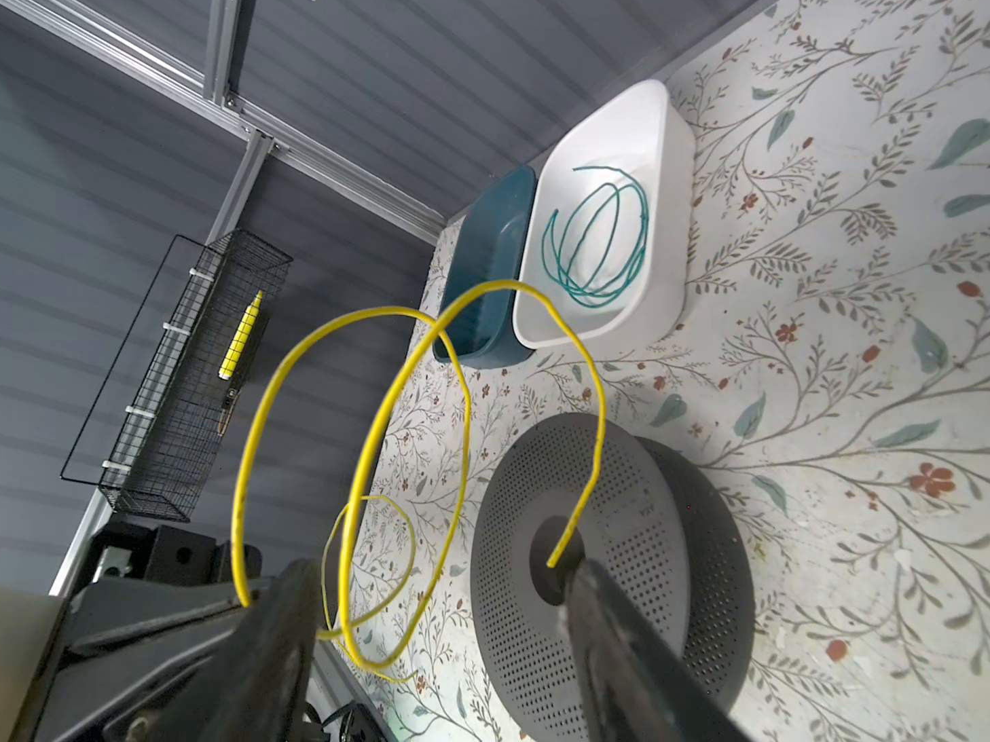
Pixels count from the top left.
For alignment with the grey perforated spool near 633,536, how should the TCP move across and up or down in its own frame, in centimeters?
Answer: Right 11.8 centimeters and down 14.6 centimeters
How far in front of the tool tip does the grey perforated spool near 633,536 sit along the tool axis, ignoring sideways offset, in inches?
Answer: 5.2 inches
